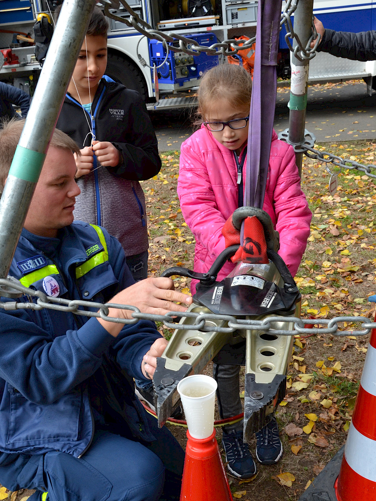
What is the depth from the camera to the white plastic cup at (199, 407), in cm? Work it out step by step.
Edges: (193, 375), (209, 436)
Real size across the line of sight ≈ 17.0 cm
Size in the image = √((209 - 193)² + (436 - 375)²) = 63 px
Focal length ≈ 520 px
Depth = focal length × real size / size in the image = 520 × 17.0 / 63 = 140.3 cm
